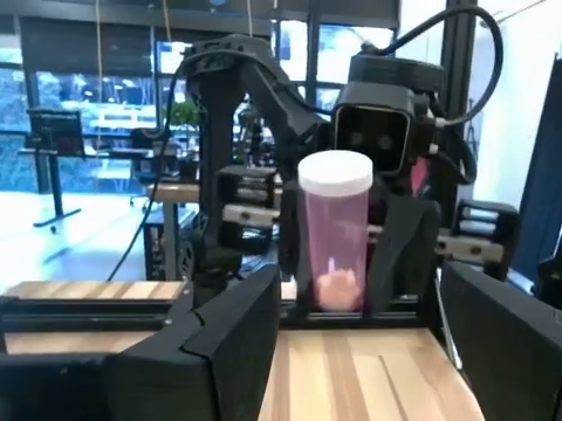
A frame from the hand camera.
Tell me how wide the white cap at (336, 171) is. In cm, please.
2.6 cm
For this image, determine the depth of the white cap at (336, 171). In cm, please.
13.4 cm
